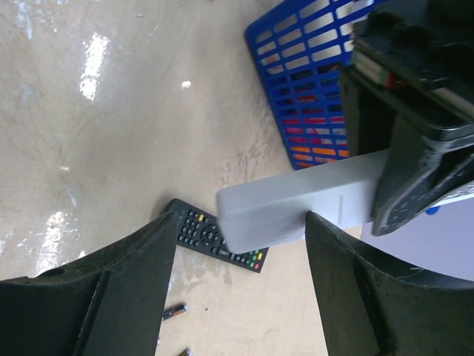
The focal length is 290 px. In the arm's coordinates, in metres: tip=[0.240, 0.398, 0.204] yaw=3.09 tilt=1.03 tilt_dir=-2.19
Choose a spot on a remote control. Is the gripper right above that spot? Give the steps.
Remote control: pixel (198, 230)
Spot straight below the gripper: (240, 217)
Error right in the image ≈ 0.085 m (as if seen from straight overhead; perspective puts the point's pixel left of the landing spot)
Error up in the image ≈ -0.050 m
Image right, in the arm's axes = (cos(yaw), sin(yaw)) = (cos(3.09), sin(3.09)) = (-0.999, 0.052)
Image up, in the arm's axes = (-sin(yaw), cos(yaw)) = (-0.052, -0.999)
Move = error right × image right + error up × image up = 0.085 × (-0.999, 0.052) + (-0.050) × (-0.052, -0.999) = (-0.082, 0.054) m
Target = tip + move = (0.240, 0.398) + (-0.082, 0.054) = (0.158, 0.452) m
Length of the move = √((-0.082)² + 0.054²) = 0.098 m
Lined up (within 0.02 m)? 0.098 ≥ 0.02, so no
